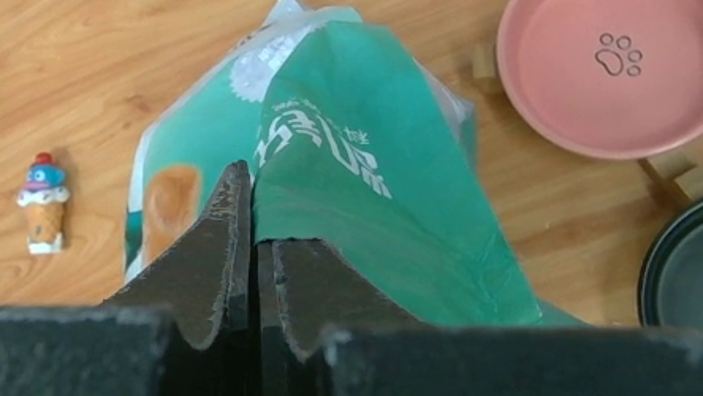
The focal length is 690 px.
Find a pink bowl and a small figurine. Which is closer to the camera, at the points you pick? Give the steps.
Pink bowl: at (632, 37), depth ≈ 39.6 cm
Small figurine: at (45, 195), depth ≈ 53.8 cm
Compare the depths: 39.6 < 53.8
Closer: pink bowl
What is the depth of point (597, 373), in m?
0.033
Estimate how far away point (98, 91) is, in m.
0.576
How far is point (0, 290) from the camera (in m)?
0.573
